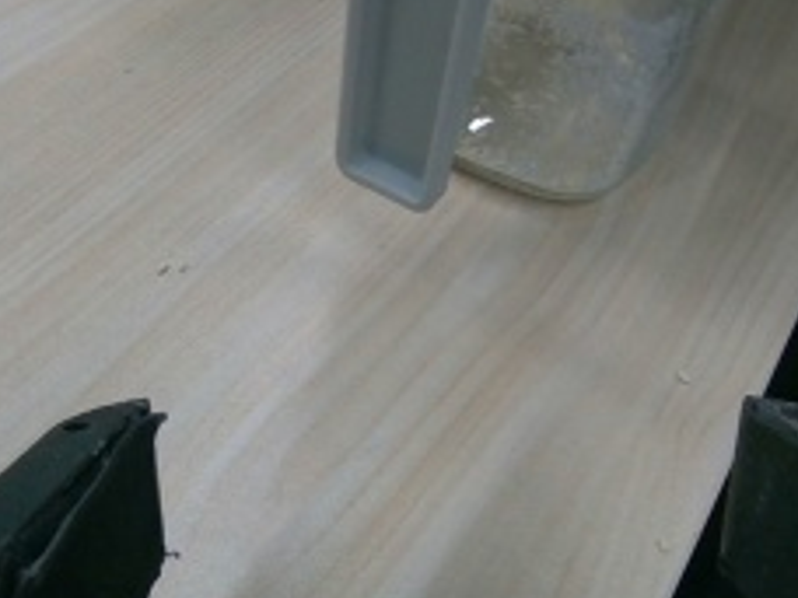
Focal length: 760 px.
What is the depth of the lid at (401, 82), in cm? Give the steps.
True size ≈ 2.2 cm
Edge pixels: (345, 78), (471, 88)
Size in the image = √((471 − 345)² + (88 − 78)²) = 126 px
Distance from the camera = focal length × true size / size in the image = 760 × 2.2 / 126 = 13.3 cm
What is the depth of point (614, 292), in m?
0.168
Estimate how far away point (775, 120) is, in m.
0.206
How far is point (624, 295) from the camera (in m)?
0.167
